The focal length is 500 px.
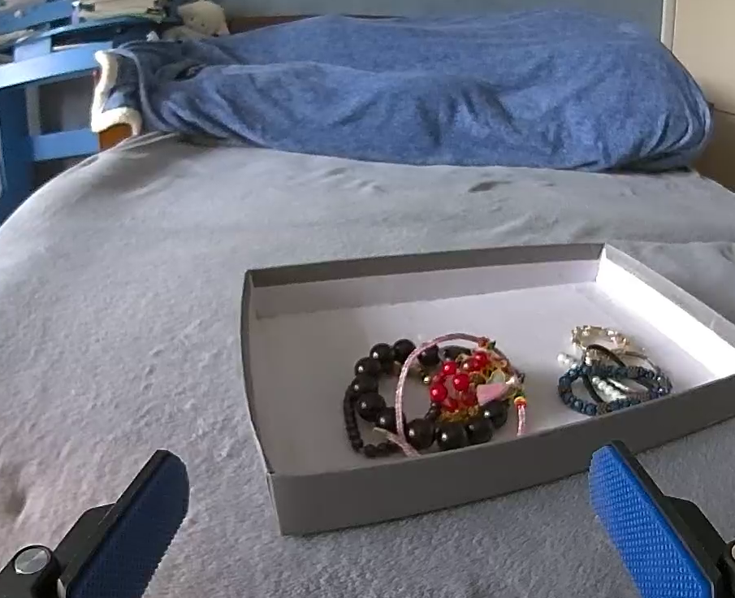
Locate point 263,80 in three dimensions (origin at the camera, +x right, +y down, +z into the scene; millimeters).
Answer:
(-224, -464, 981)

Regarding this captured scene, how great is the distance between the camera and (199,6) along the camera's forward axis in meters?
1.421

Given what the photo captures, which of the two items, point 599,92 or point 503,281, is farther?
point 599,92

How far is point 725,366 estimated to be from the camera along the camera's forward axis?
0.267 metres

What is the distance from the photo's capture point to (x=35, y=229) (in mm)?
483

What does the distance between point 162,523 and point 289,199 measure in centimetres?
54.3

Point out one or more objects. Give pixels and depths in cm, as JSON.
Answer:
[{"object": "bed", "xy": [83, 345], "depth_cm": 29.7}]

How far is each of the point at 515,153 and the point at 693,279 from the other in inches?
24.21

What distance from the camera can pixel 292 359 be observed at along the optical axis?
0.957 feet

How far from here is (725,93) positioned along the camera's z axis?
4.544 ft

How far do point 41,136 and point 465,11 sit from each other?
1.669m

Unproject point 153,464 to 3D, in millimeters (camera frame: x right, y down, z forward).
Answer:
(-46, 35, 96)

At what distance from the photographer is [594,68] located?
3.155 ft

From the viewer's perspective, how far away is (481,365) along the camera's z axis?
0.248m

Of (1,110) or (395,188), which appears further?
(1,110)

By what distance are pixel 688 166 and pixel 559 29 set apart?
0.475 metres

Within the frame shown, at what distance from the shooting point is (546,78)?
3.317 feet

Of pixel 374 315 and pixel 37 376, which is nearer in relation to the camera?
pixel 37 376
